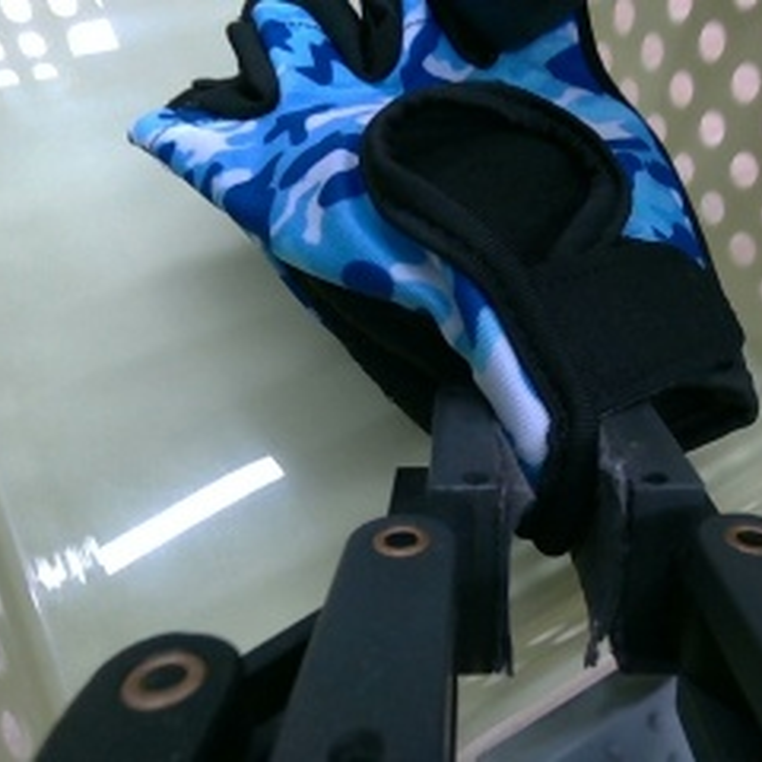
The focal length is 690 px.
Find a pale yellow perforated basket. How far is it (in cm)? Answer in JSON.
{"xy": [106, 452], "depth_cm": 15.5}
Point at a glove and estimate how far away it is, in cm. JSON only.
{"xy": [258, 134], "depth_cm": 9.8}
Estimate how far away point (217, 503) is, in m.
0.155
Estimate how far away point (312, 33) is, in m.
0.117
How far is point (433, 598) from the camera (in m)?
0.060
